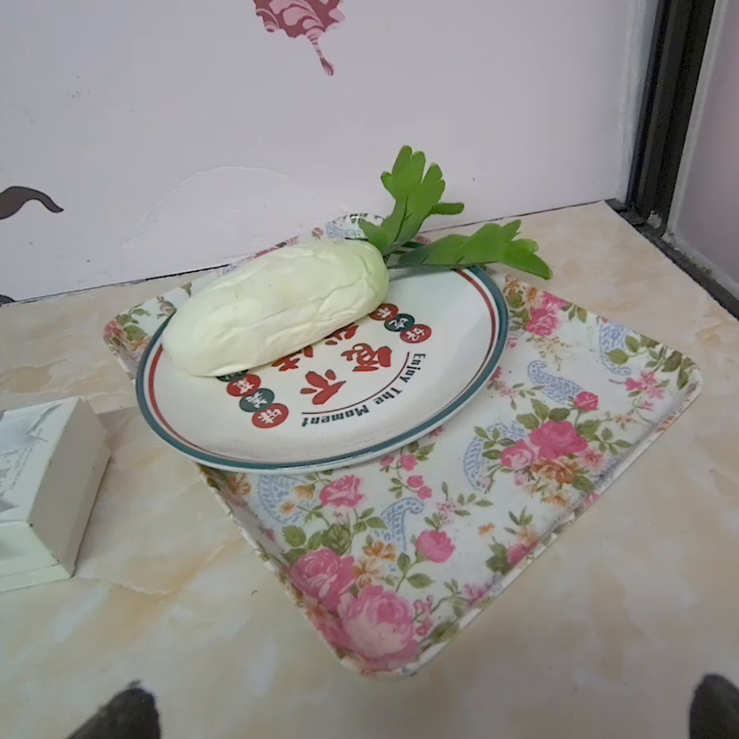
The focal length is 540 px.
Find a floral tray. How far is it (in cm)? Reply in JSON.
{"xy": [398, 539], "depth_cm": 23.2}
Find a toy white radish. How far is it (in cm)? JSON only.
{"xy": [274, 307], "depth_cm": 29.4}
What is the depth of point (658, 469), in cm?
25.3
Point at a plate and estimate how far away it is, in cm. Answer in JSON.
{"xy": [349, 398], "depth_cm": 28.9}
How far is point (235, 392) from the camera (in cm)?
29.9
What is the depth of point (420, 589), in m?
0.21
